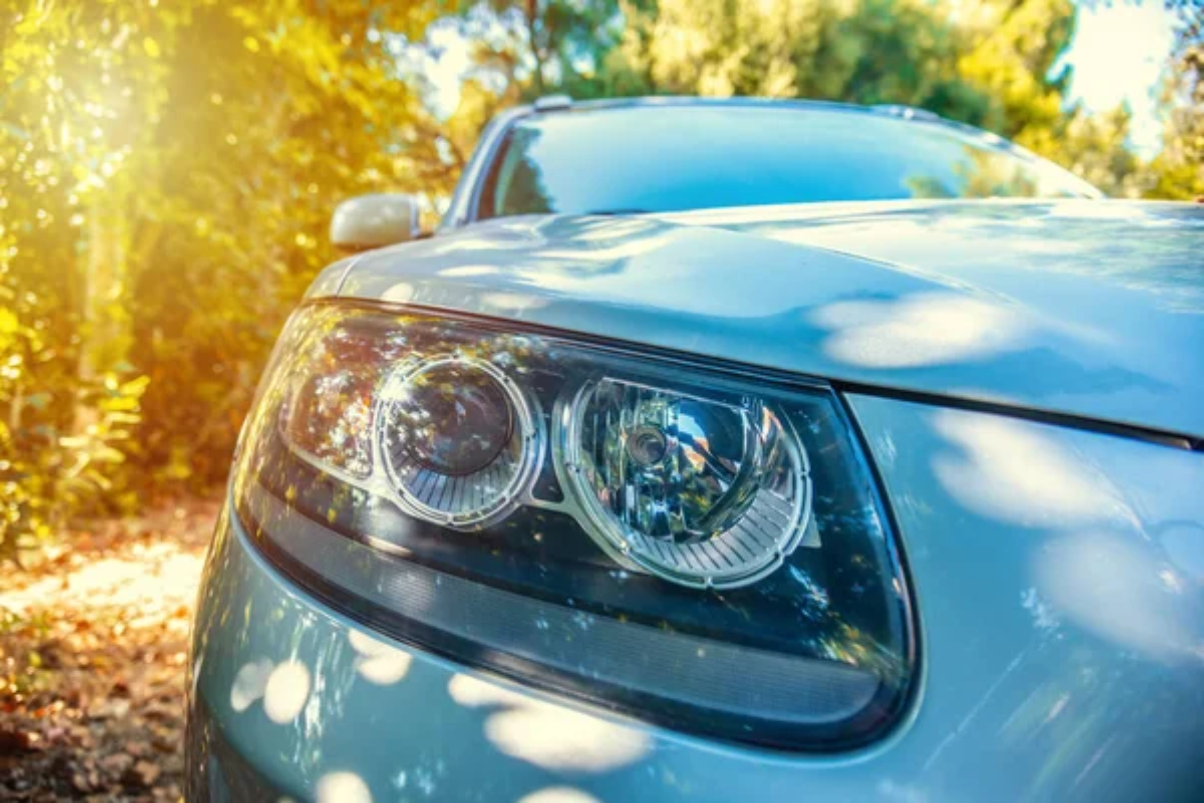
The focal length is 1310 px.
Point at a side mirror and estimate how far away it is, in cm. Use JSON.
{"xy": [374, 221], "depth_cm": 291.5}
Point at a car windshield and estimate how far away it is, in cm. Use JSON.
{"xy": [749, 159], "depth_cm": 286.3}
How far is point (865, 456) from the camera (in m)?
1.513
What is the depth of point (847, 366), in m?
1.525
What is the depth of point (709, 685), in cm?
150.8
